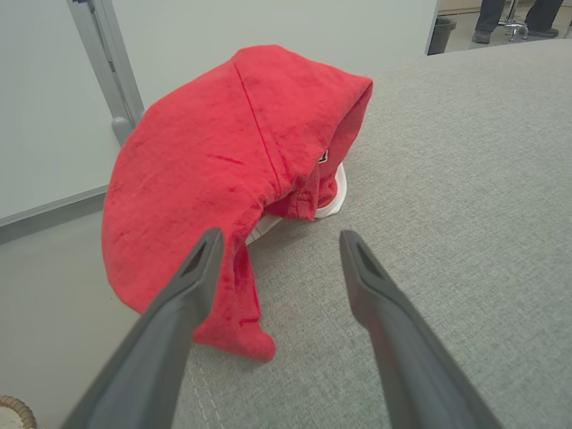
Q: What's the z-distance of point (99, 290) from the camera (centimeters)?
A: 58.6 centimetres
Q: More than 10 centimetres between the camera and the grey upholstered seat at pixel (484, 209)? Reply YES or NO.
A: YES
Q: Q: distance between point (165, 158) and point (99, 290) (centimeters)?
A: 57.0 centimetres
